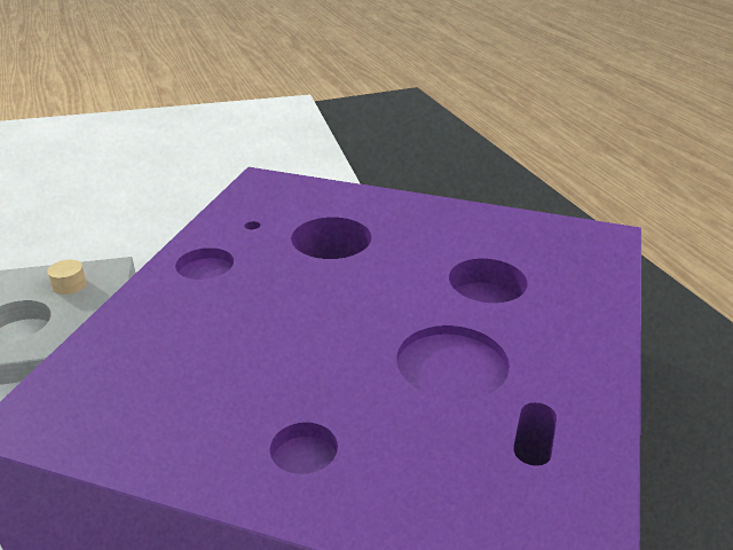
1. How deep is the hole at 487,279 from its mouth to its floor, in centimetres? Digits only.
1.2
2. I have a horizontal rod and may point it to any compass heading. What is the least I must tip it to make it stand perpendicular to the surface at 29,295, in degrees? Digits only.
88
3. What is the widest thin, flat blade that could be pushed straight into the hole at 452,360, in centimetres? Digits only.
3.6
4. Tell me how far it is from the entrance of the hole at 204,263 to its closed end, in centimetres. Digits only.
0.5
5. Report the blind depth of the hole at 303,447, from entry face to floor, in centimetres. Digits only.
0.6
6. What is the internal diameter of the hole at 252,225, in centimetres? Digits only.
0.7
